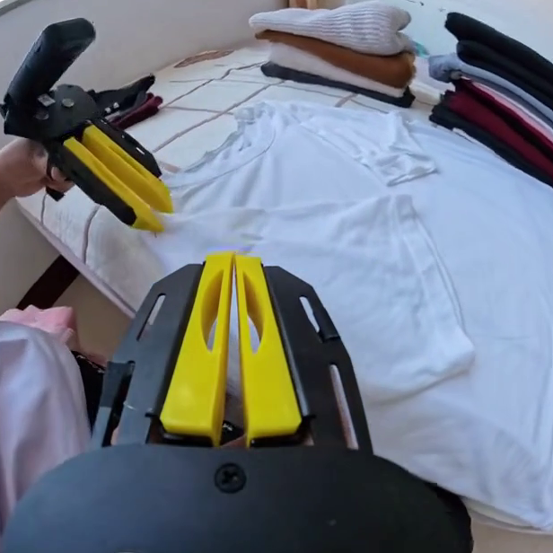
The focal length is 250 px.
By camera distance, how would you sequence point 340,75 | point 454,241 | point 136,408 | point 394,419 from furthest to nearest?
point 340,75, point 454,241, point 394,419, point 136,408

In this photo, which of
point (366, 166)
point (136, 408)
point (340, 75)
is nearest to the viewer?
point (136, 408)

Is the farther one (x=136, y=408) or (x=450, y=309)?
(x=450, y=309)

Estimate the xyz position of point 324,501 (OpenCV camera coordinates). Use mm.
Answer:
(12, 46, 40)

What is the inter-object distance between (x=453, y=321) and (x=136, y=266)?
330 millimetres

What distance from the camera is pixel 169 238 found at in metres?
0.262

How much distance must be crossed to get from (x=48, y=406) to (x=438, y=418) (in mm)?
311

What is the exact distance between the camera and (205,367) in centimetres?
6.8

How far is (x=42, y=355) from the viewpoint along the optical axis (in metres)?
0.155

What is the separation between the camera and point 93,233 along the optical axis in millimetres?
297

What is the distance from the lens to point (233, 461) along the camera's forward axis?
0.045m

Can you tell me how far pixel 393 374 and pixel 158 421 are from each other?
170 millimetres

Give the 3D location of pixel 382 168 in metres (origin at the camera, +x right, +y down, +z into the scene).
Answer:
(0.146, -0.144, 0.312)

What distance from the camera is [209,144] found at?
355 mm

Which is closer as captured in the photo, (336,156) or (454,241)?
(454,241)

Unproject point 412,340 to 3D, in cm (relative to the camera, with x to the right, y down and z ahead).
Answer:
(11.1, 4.9, 18.6)

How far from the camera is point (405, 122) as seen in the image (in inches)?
15.93

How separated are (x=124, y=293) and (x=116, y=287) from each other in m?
0.020

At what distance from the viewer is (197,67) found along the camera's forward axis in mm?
719

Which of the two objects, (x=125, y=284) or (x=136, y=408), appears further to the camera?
(x=125, y=284)

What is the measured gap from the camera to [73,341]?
0.359m

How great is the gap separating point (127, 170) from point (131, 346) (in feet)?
0.521

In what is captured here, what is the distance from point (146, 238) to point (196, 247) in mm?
70
